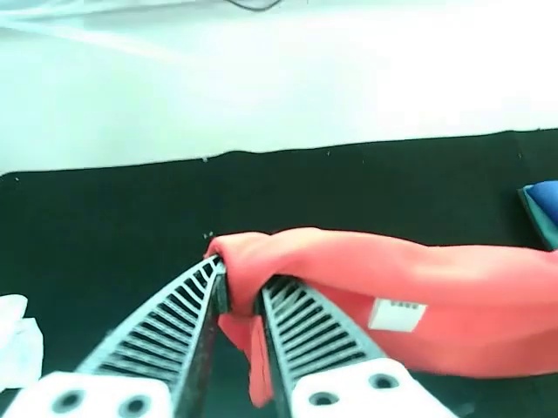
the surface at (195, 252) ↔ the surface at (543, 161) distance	0.515 m.
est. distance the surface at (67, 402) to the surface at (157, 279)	0.467 m.
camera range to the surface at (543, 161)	0.573 m.
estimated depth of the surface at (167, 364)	0.084 m.
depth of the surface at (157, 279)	0.518 m.
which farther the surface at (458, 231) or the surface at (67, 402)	The surface at (458, 231).
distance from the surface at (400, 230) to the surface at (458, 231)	0.073 m.
